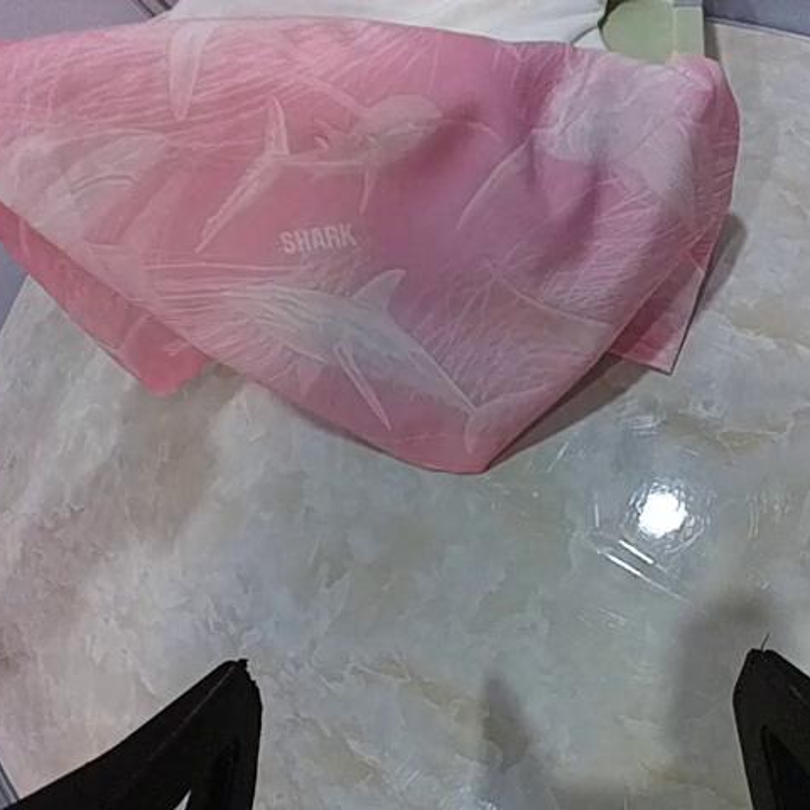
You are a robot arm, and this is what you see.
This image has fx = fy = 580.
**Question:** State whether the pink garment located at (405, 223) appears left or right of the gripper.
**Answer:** Left

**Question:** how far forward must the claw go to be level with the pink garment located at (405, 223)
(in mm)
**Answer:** 104 mm

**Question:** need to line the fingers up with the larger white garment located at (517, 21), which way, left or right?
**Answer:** Right

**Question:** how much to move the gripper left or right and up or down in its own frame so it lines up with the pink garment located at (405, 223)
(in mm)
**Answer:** Left: 25 mm and up: 67 mm

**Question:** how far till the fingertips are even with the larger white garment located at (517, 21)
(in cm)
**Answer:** 29 cm

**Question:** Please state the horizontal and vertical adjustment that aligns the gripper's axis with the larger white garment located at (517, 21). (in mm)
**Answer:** Right: 15 mm and up: 170 mm

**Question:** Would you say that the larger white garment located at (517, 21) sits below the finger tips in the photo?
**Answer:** No

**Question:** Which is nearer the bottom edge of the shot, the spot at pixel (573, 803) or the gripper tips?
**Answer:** The spot at pixel (573, 803)

